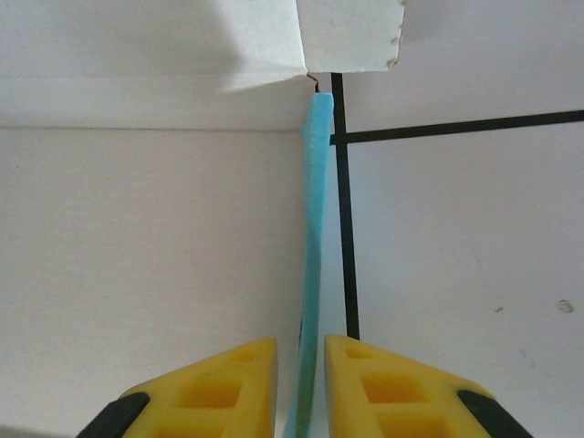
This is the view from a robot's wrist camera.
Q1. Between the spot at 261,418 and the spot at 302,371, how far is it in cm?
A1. 4.9

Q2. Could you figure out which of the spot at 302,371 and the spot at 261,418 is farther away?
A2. spot at 302,371

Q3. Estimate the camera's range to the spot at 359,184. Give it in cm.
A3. 12.2

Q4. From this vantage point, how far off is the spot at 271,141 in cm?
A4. 12.9

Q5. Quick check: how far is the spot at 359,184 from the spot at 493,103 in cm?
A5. 5.2

